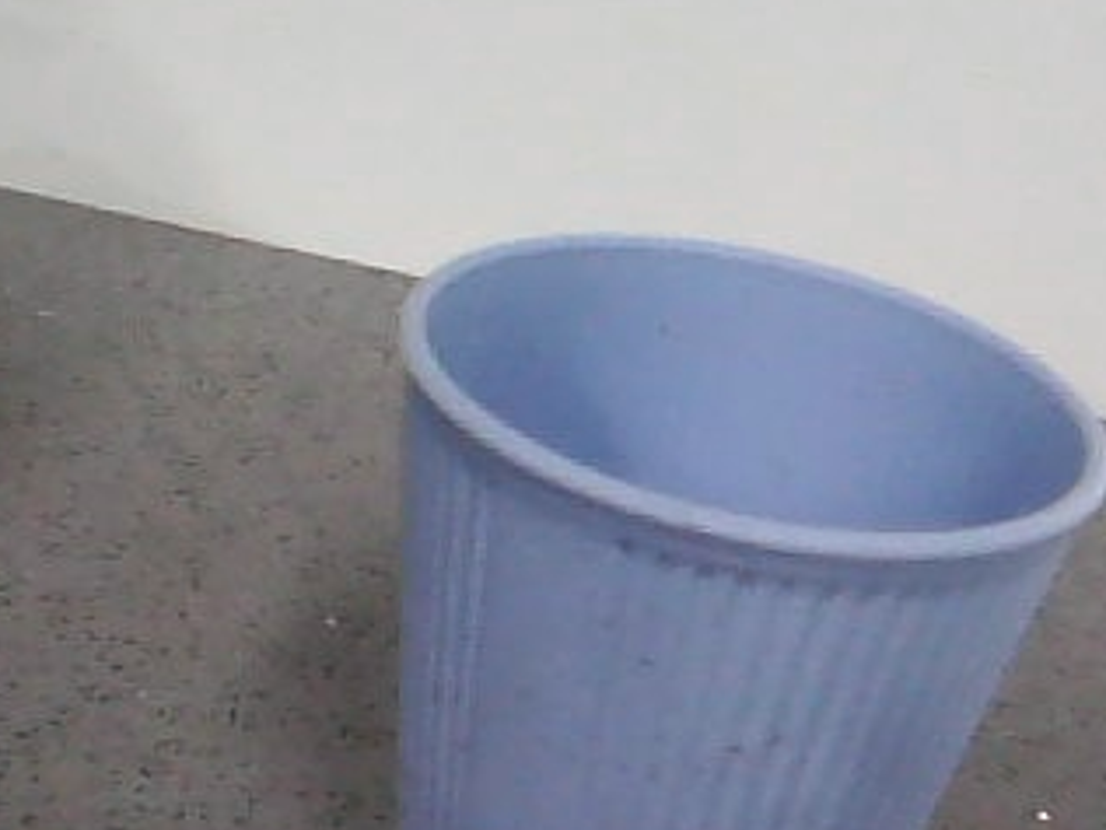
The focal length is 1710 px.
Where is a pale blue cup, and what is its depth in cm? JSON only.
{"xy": [719, 719], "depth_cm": 16.7}
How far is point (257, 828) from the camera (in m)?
0.27
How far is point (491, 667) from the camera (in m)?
0.18
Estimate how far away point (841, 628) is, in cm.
16.1
